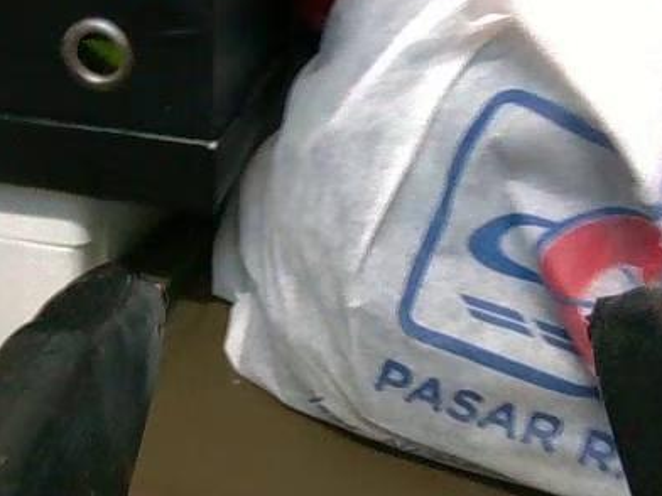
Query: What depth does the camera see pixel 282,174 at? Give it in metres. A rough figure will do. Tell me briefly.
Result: The distance from the camera to pixel 282,174 is 0.29 m.
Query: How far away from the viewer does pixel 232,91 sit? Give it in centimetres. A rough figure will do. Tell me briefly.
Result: Pixel 232,91 has a depth from the camera of 30 cm.
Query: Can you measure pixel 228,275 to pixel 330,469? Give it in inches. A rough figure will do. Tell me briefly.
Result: Straight-line distance, pixel 228,275 to pixel 330,469: 5 in.
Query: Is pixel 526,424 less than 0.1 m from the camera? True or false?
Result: False.
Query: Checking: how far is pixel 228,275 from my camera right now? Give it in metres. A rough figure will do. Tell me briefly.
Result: From the lens, pixel 228,275 is about 0.36 m away.
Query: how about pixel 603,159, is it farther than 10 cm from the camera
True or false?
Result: True.
